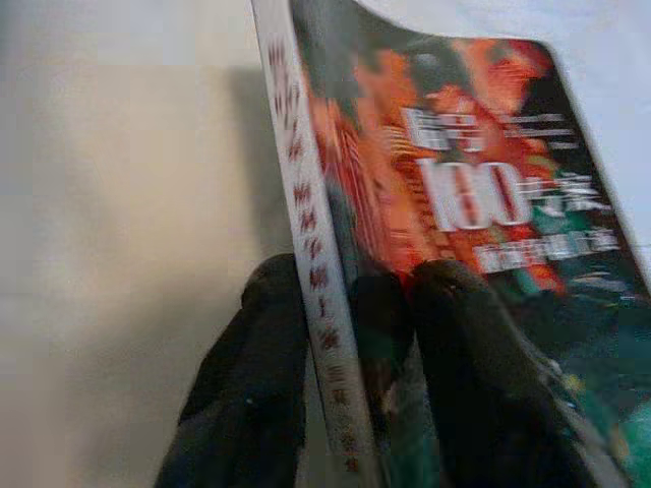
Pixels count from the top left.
Between the spot at pixel column 348, row 450 and the spot at pixel column 445, row 156, the object deeper in the scene is the spot at pixel column 445, row 156.
The book at column 478, row 203 appears at a camera distance of 13 cm.
In this image, the spot at pixel column 177, row 155 is behind the spot at pixel column 68, row 354 by roughly 2 cm.
Between the spot at pixel column 232, row 334 and the spot at pixel column 483, row 118, the greater distance from the camera belongs to the spot at pixel column 483, row 118.
distance from the spot at pixel column 177, row 155 to the book at column 478, row 203 is roughly 9 cm
